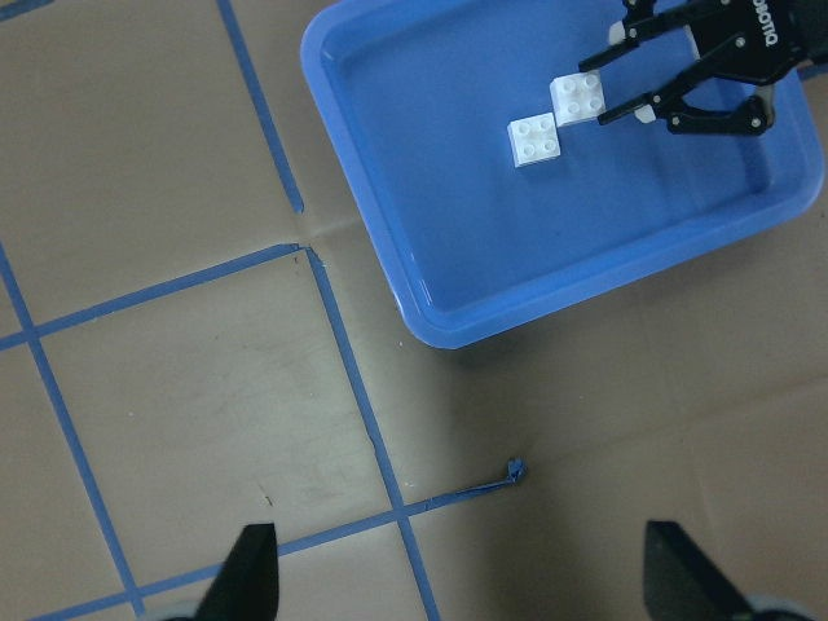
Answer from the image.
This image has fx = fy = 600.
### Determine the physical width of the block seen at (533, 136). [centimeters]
3.5 centimeters

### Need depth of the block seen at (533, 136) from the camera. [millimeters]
451 millimeters

